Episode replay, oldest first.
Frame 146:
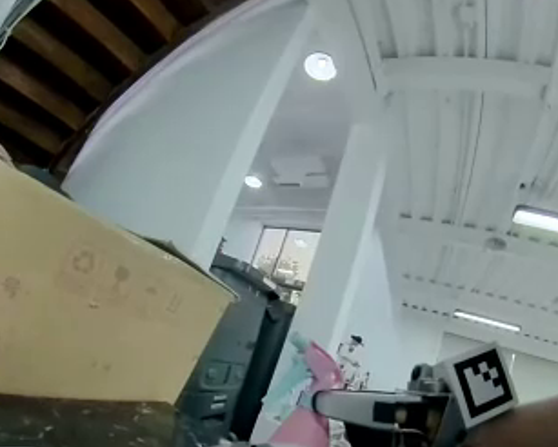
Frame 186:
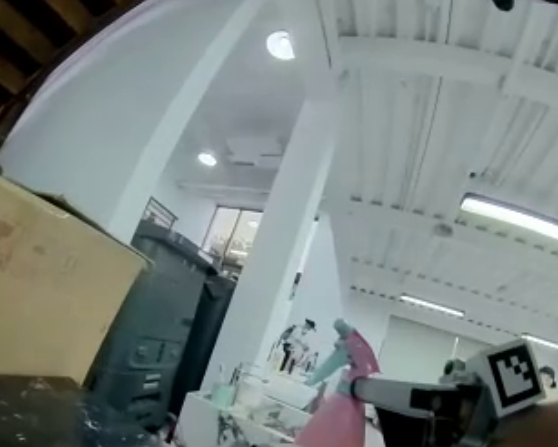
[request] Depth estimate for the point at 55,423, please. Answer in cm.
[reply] Roughly 21 centimeters from the viewpoint.
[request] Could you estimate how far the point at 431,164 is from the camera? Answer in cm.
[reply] Around 246 centimeters.
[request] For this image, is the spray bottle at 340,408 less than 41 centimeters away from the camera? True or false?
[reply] true
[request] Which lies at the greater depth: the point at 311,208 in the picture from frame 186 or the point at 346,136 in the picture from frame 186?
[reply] The point at 346,136 in the picture from frame 186, I'd say.
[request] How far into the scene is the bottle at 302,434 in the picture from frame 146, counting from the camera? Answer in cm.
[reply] It's roughly 21 centimeters from the lens.
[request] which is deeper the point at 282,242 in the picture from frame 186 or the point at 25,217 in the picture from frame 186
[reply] The point at 282,242 in the picture from frame 186, I'd say.
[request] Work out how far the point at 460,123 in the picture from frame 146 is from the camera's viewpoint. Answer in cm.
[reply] Approximately 196 centimeters.
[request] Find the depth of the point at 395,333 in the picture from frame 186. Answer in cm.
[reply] Close to 414 centimeters.
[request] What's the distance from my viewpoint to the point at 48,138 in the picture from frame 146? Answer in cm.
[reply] Maybe 155 centimeters.
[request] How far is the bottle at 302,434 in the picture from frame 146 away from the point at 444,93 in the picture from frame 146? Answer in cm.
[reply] The distance is about 226 centimeters.
